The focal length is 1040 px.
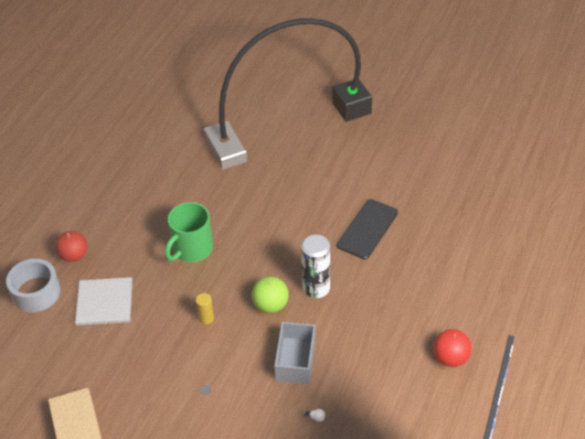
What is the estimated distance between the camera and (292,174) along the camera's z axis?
222.4 centimetres

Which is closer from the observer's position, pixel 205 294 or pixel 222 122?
pixel 205 294

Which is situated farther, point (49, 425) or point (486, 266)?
point (486, 266)

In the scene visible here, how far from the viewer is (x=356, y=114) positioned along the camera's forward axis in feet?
7.613

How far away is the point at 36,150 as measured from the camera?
2291mm

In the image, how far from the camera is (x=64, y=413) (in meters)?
1.811

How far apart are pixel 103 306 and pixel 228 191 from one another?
1.236 feet

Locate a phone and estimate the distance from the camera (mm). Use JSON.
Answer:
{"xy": [367, 229], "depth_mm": 2106}

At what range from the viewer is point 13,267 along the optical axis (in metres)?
2.011

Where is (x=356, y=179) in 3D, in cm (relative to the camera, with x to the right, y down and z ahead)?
(13.7, -8.4, 220.8)

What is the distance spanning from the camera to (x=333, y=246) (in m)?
2.089

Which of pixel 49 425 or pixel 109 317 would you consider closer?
pixel 49 425

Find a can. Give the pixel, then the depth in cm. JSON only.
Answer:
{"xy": [315, 265], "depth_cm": 192.5}

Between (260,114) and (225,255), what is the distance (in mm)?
413

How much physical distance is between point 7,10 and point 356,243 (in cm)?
115.6

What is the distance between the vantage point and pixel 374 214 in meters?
2.131

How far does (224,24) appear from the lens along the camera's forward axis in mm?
2566

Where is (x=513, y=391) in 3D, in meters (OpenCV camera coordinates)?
(0.393, 0.307, 1.856)

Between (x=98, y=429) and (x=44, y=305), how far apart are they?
0.317m
